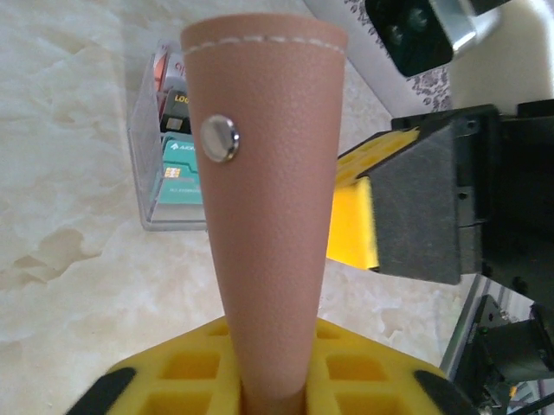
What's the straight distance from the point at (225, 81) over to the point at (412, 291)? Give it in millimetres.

~411 millimetres

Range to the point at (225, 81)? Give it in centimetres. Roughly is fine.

Approximately 5 centimetres.

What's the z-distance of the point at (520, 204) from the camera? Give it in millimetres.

That's 119 millimetres.

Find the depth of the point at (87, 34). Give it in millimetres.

Around 310 millimetres.

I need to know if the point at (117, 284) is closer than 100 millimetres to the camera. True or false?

False.

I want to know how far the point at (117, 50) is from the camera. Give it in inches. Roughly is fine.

The camera is 13 inches from the point at (117, 50).

